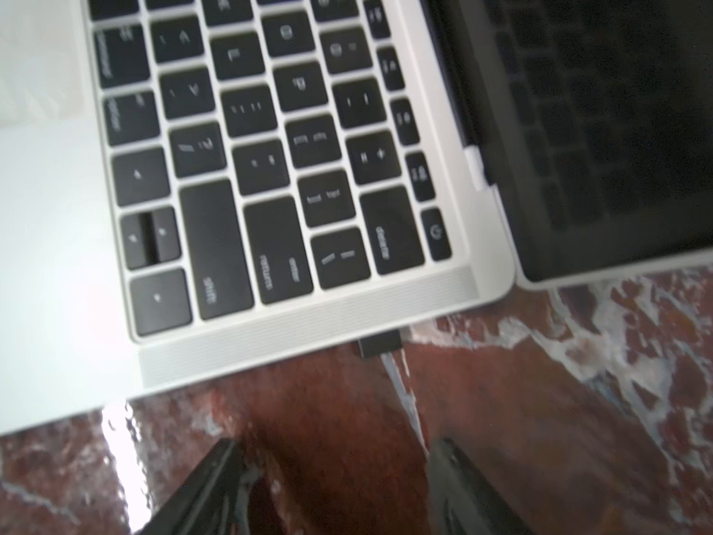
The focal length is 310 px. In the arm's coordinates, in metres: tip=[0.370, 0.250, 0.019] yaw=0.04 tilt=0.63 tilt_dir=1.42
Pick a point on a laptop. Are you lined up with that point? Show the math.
Laptop: pixel (199, 189)
Spot straight below the gripper: (332, 447)
Error right in the picture ≈ -0.044 m
Error up in the picture ≈ 0.076 m
Picture right, in the arm's axes = (cos(yaw), sin(yaw)) = (cos(0.04), sin(0.04)) = (0.999, 0.040)
Picture up, in the arm's axes = (-sin(yaw), cos(yaw)) = (-0.040, 0.999)
Move = error right × picture right + error up × picture up = -0.044 × (0.999, 0.040) + 0.076 × (-0.040, 0.999) = (-0.047, 0.074) m
Target = tip + move = (0.370, 0.250) + (-0.047, 0.074) = (0.323, 0.324) m
Length of the move = √((-0.047)² + 0.074²) = 0.088 m
Lined up (within 0.02 m)? 0.088 ≥ 0.02, so no
